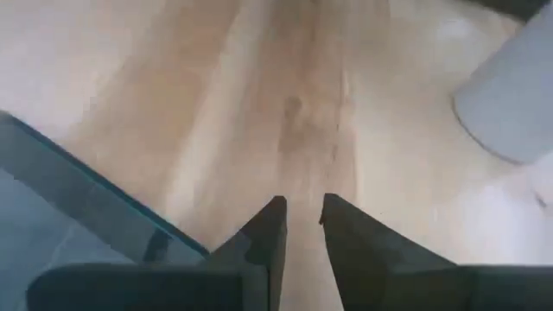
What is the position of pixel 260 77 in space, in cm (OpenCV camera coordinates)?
(-1.2, -5.3, 18.6)

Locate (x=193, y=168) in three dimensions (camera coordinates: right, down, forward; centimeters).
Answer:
(-4.2, 0.5, 13.8)

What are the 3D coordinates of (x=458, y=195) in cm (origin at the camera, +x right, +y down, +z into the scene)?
(11.0, 2.3, 17.1)

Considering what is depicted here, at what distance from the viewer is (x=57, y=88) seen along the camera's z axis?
0.472 feet

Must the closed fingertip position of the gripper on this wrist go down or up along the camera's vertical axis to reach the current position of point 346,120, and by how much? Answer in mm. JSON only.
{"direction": "up", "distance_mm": 43}

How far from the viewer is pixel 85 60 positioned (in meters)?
0.158

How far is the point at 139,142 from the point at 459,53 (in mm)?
298

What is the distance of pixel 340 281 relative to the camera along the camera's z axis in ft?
0.283

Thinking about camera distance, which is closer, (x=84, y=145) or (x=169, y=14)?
(x=84, y=145)

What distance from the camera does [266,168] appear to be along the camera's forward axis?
14.8 centimetres

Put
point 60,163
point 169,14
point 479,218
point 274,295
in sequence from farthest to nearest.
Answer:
1. point 169,14
2. point 479,218
3. point 60,163
4. point 274,295

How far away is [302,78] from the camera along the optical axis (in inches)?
7.72

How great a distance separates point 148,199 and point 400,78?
0.672 ft

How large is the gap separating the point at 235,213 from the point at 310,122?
76 millimetres

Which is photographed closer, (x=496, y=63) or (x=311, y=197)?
(x=311, y=197)

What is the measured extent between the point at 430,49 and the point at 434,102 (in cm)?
8.0

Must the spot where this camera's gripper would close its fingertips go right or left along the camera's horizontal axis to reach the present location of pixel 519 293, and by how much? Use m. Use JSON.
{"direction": "right", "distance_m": 0.020}

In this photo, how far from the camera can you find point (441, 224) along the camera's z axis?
156 millimetres

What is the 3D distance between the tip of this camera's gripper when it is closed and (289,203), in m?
0.032

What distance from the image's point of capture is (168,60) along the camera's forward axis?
17.4cm

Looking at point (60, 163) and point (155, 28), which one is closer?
point (60, 163)

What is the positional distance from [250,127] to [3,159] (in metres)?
0.114

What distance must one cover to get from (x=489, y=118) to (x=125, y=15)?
0.835ft

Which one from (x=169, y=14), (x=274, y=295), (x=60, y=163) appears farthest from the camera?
(x=169, y=14)

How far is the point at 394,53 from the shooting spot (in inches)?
9.64

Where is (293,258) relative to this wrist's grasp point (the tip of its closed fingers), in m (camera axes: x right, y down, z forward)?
(-0.004, 0.027, 0.017)
